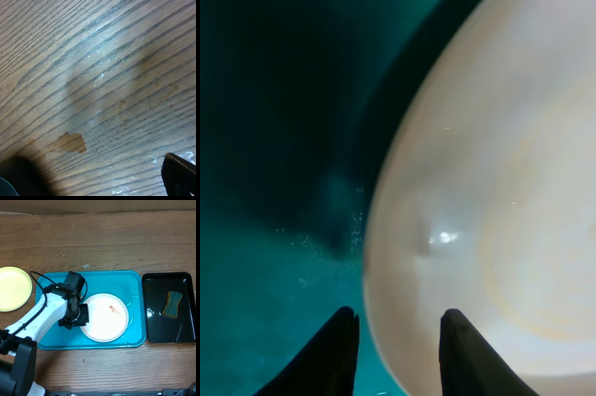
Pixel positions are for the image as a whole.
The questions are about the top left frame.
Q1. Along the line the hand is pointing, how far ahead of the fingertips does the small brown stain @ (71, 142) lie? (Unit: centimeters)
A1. 7.9 cm.

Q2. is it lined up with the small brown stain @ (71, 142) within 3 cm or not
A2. No.

